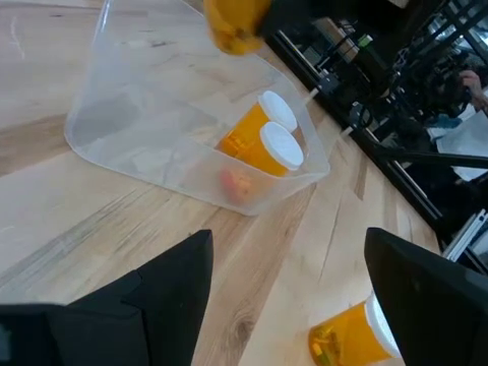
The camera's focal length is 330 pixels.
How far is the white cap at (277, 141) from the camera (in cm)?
27.3
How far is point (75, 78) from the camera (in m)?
0.255
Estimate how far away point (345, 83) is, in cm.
70.0
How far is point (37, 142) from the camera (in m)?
0.201
